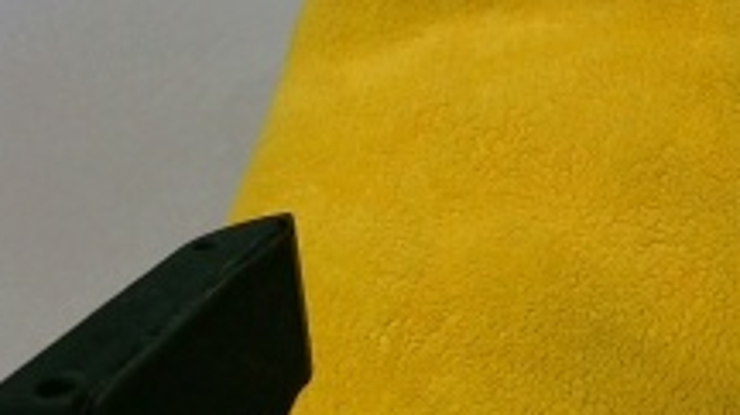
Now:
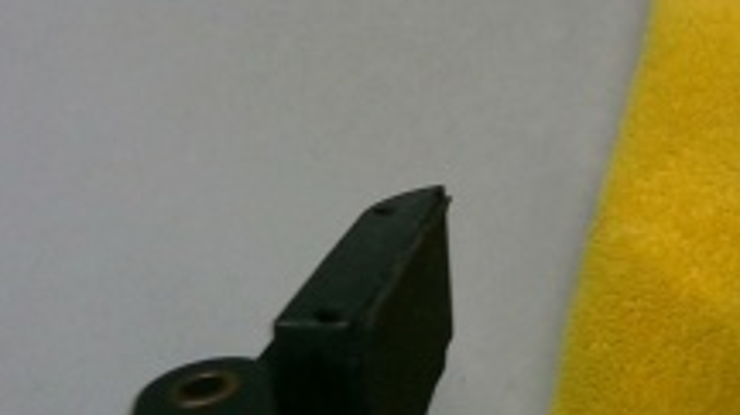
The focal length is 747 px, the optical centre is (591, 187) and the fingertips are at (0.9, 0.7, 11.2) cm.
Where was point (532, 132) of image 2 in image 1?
[193, 225]
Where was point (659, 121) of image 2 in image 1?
[251, 193]
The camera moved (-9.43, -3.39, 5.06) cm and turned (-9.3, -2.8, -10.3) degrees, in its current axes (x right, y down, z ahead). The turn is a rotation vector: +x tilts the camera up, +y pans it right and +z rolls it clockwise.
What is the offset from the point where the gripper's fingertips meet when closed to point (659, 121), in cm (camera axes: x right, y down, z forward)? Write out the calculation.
In image 1: (251, 193)
Lens distortion: small
With the camera's turn undone = (251, 193) rotated by (9.3, 2.8, 10.3) degrees = (304, 15)
Parallax in x = 304 - 659 = -355 px
Pixels from centre = 304 - 591 = -287 px
Depth = (focal length * move right - pixels from centre * move ahead) / parallax = (747 * (-9.43) - (-287) * 5.06) / (-355) = (-7044.21 - (-1452.22)) / (-355) = -5591.99 / (-355) = 15.8 cm
Right of the camera = (x - centre x) * depth / focal length = (659 - 591) * 15.8 / 747 = 1.4 cm
Down from the camera = (y - centre y) * depth / focal length = (121 - 187) * 15.8 / 747 = -1.4 cm
From the fingertips = (right, down, depth) - fingertips = (1.4, -1.4, 15.8) - (0.9, 0.7, 11.2) = (0.5, -2.1, 4.6) cm
If I closed now, would that point be between the fingertips? no
